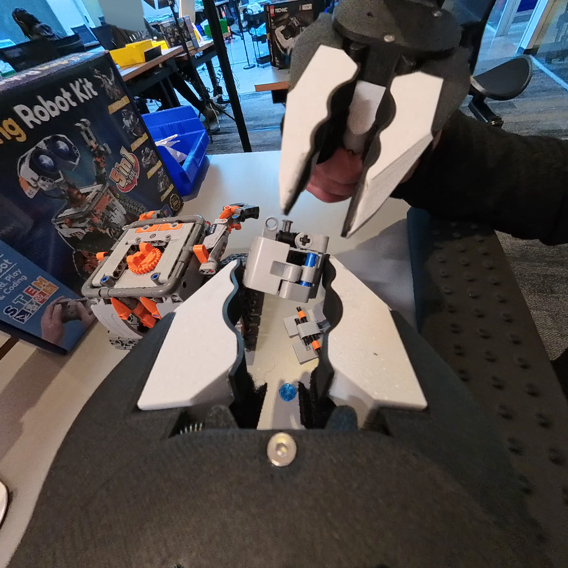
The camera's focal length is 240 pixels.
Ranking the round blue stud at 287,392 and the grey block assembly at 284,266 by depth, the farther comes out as the round blue stud.
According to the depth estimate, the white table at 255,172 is 51.3 cm from the camera.
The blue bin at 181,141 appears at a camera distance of 57.5 cm.
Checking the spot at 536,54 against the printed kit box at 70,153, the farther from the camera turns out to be the spot at 536,54.
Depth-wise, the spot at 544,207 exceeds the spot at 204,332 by 16.3 cm.
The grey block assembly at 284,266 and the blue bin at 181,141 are 62.2 cm apart.
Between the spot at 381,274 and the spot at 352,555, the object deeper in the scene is the spot at 381,274.
